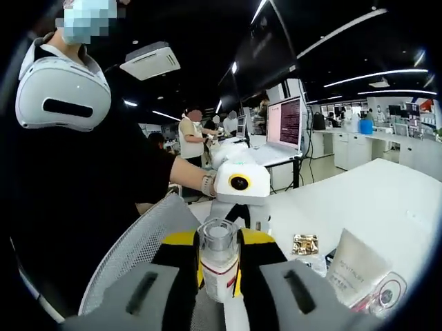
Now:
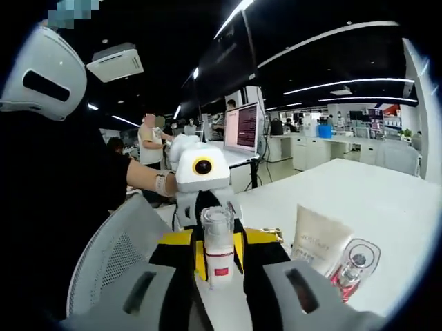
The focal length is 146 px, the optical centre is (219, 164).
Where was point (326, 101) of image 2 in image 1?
[365, 94]
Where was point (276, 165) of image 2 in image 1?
[318, 162]
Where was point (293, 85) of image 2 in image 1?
[332, 77]
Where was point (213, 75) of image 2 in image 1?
[251, 68]
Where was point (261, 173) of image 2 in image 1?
[303, 170]
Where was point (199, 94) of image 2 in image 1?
[239, 89]
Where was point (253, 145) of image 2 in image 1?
[296, 143]
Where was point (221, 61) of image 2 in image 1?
[258, 53]
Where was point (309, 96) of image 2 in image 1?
[348, 88]
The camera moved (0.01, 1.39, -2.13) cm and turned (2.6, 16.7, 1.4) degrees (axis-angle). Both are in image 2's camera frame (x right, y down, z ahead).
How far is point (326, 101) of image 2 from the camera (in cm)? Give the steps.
Match in image 1: (365, 94)
Lens distortion: too large to triangulate
Depth: about 415.5 cm
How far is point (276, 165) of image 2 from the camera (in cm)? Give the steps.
Match in image 1: (318, 162)
Lens distortion: too large to triangulate
Depth: about 335.8 cm
